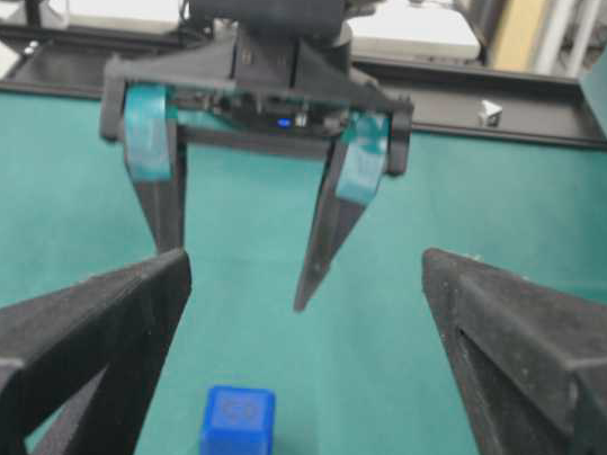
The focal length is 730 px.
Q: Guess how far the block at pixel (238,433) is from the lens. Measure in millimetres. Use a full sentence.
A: Looking through the camera, the block at pixel (238,433) is about 396 mm away.
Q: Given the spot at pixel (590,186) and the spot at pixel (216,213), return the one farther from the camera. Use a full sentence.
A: Measured from the camera, the farther of the spot at pixel (590,186) and the spot at pixel (216,213) is the spot at pixel (590,186).
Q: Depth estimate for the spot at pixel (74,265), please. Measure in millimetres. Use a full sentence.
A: The spot at pixel (74,265) sits 547 mm from the camera.
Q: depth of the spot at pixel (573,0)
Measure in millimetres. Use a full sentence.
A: The camera is separated from the spot at pixel (573,0) by 1897 mm.
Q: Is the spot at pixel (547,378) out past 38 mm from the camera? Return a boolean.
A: true
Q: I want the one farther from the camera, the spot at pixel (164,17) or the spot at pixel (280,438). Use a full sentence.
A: Out of the spot at pixel (164,17) and the spot at pixel (280,438), the one further from the camera is the spot at pixel (164,17).
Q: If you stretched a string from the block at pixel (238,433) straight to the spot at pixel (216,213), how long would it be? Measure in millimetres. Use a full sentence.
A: The Euclidean distance from the block at pixel (238,433) to the spot at pixel (216,213) measures 263 mm.
